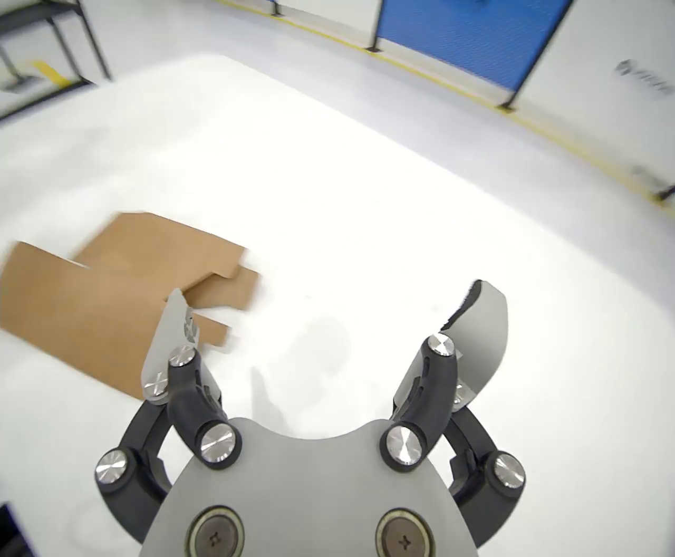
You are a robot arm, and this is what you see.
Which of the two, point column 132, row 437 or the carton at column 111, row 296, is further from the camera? I think the carton at column 111, row 296.
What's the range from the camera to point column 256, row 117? Estimated at 0.431 metres.
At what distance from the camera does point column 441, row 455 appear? Roughly 0.190 metres.
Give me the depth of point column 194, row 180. I'd estimate 0.339 metres.
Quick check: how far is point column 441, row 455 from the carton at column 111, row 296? Roughly 0.300 metres in a straight line.
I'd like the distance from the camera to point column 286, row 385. Roughly 0.215 metres.
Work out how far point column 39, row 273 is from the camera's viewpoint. Depth: 0.209 metres.
